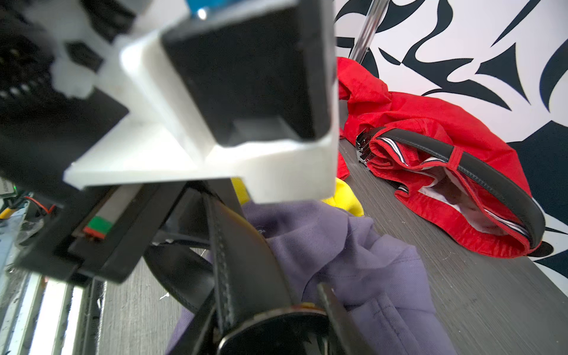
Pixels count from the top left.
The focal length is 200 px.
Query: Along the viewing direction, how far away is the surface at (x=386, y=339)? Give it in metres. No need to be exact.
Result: 0.20 m
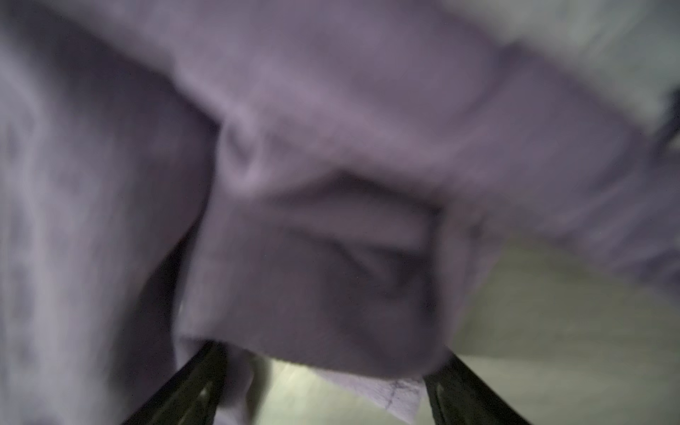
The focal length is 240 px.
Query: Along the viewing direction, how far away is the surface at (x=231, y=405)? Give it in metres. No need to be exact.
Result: 0.10 m
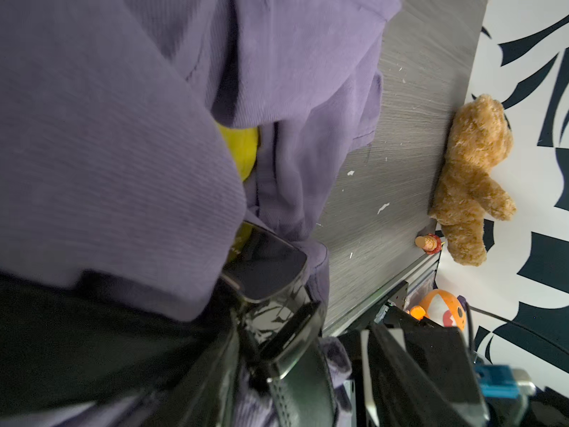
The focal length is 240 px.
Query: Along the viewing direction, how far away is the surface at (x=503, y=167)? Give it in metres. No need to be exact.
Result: 0.50 m
